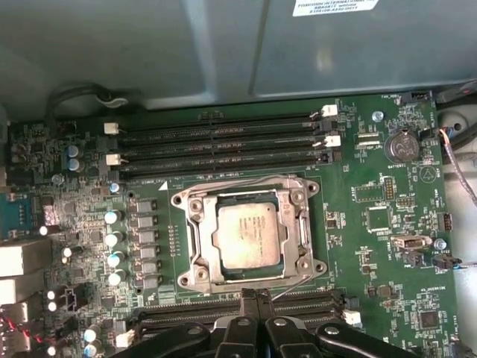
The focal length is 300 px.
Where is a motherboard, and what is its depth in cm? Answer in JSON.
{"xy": [310, 201], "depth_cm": 20.7}
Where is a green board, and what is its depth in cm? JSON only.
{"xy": [373, 198], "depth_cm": 20.8}
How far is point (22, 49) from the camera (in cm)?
12.2
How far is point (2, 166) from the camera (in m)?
0.179
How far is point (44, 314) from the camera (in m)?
0.200
